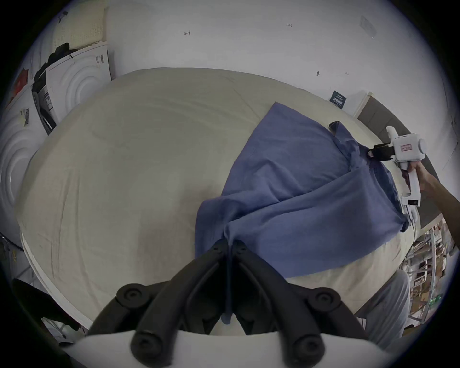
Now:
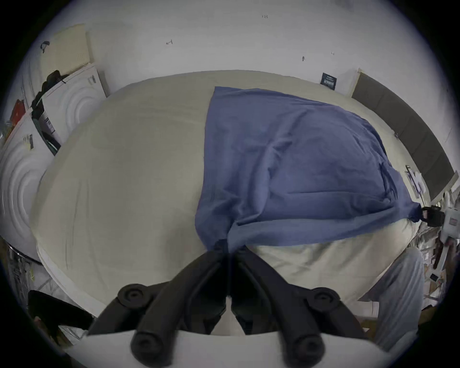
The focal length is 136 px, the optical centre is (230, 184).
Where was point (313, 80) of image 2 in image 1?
[323, 96]
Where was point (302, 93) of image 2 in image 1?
[316, 110]
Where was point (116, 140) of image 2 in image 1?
[117, 132]
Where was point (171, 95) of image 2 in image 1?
[184, 89]
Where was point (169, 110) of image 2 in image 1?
[181, 106]
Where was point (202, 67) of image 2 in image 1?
[215, 65]
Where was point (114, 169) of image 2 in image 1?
[112, 168]
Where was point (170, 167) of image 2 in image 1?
[185, 179]
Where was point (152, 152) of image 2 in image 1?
[162, 155]
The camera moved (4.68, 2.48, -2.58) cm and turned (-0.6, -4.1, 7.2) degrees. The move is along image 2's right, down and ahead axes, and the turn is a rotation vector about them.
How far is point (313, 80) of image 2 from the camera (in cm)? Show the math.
Same point in image 1: (323, 96)
Lens distortion: too large to triangulate
Depth by eye ≈ 76.5 cm
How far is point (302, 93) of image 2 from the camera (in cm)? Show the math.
Same point in image 1: (316, 110)
Lens distortion: too large to triangulate
Depth by eye ≈ 44.9 cm
